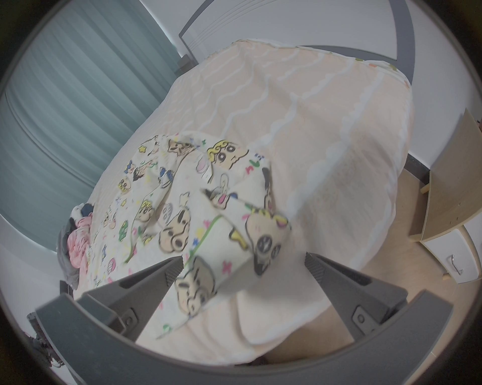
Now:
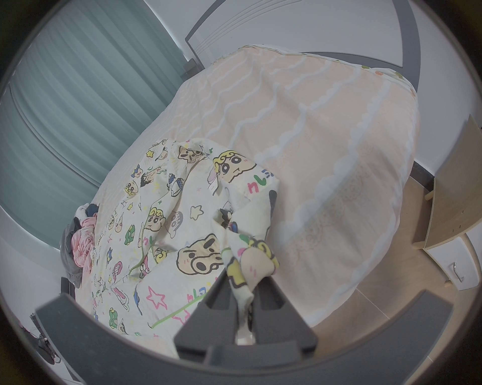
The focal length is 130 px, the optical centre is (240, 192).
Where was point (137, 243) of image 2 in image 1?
[129, 236]
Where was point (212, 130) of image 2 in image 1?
[204, 123]
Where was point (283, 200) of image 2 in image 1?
[276, 186]
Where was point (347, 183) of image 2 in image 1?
[340, 167]
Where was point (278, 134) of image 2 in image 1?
[270, 123]
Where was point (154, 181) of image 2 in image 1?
[146, 175]
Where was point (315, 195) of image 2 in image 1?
[307, 180]
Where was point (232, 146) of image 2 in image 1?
[224, 136]
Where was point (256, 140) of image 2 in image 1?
[247, 130]
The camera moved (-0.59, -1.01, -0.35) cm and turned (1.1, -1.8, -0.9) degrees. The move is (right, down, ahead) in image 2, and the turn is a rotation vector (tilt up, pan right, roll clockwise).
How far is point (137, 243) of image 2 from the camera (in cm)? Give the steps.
Same point in image 1: (129, 236)
Lens distortion: too large to triangulate
Depth by eye ~ 19.3 cm
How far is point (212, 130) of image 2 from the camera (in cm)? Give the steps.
Same point in image 1: (204, 123)
Lens distortion: too large to triangulate
Depth by eye ~ 25.0 cm
